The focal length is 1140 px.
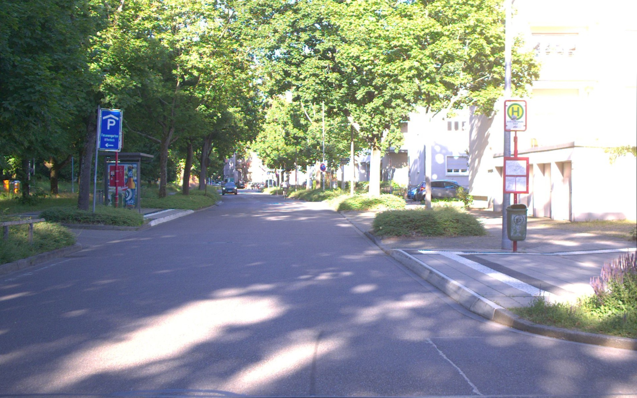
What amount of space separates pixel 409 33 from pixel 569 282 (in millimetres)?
14765

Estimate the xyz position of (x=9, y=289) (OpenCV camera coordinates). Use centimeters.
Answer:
(-433, 132, 1607)

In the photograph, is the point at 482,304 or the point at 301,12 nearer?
the point at 482,304

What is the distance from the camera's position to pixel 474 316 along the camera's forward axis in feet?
42.1

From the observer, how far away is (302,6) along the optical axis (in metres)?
52.4

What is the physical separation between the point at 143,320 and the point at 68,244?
1284cm

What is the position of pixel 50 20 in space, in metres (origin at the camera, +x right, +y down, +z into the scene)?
(-5.98, -3.90, 25.57)

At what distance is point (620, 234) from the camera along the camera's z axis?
89.4 feet

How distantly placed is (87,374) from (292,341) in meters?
2.39

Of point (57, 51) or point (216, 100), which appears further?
point (216, 100)

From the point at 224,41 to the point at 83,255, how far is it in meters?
38.2

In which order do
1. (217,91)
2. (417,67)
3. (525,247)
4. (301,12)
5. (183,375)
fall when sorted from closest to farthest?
(183,375) < (525,247) < (417,67) < (301,12) < (217,91)

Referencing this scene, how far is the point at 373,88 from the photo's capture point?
51.9 meters

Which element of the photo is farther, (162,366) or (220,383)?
(162,366)

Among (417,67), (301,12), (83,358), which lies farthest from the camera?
(301,12)

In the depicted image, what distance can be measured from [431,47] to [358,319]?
58.0ft

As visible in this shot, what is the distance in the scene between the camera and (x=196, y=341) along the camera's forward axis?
34.5 ft

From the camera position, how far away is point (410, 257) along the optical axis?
22132 mm

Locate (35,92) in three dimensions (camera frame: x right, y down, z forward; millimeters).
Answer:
(-5841, -2129, 23676)

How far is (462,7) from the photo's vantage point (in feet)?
97.9

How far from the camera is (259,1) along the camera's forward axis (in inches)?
2072

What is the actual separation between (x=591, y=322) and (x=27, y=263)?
12.1m

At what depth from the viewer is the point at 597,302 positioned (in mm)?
11872
